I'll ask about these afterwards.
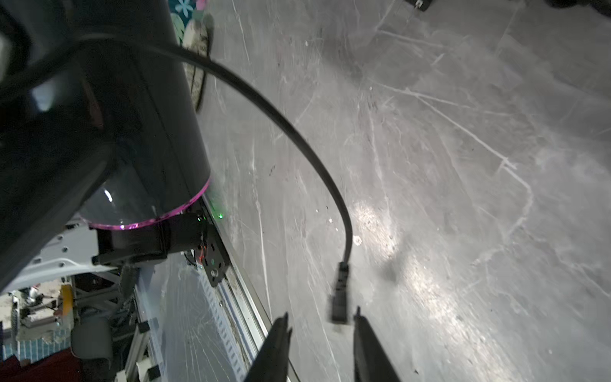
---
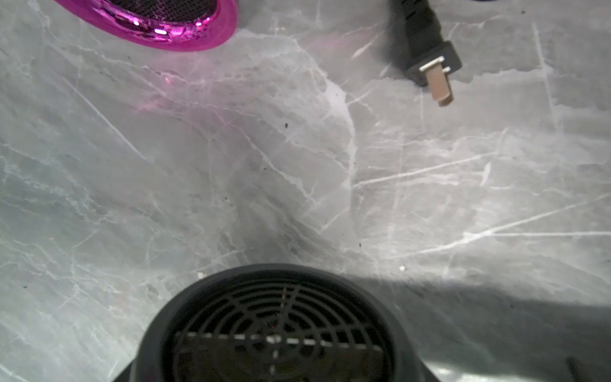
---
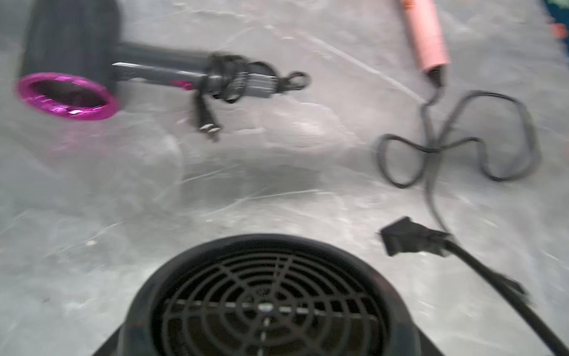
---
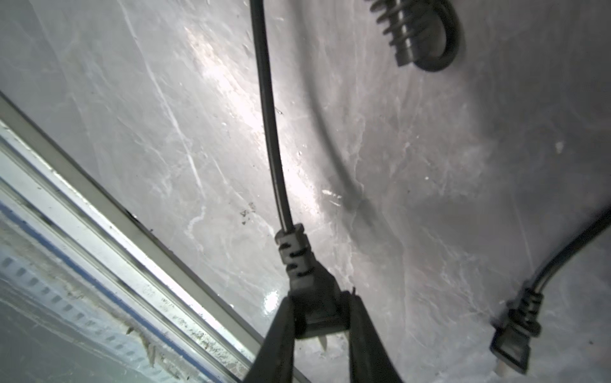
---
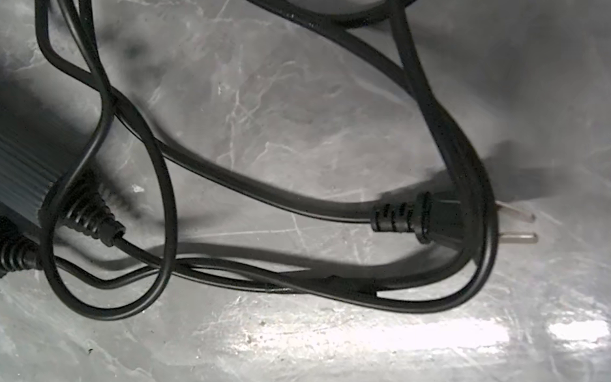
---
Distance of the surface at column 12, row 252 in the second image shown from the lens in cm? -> 13.7
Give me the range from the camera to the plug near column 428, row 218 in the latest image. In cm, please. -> 16.5
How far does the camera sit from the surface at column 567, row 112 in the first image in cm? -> 14.8
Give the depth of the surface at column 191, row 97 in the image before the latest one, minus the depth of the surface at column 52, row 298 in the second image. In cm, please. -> -2.7
